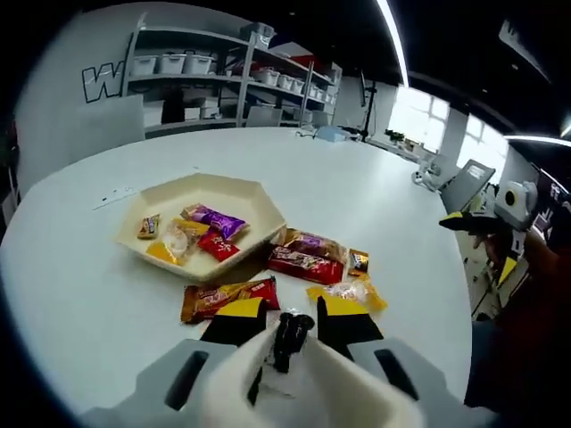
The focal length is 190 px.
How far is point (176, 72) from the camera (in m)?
1.215
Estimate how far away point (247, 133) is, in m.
0.927
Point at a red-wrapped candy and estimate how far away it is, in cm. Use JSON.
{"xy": [312, 267], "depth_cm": 18.5}
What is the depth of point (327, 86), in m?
3.585
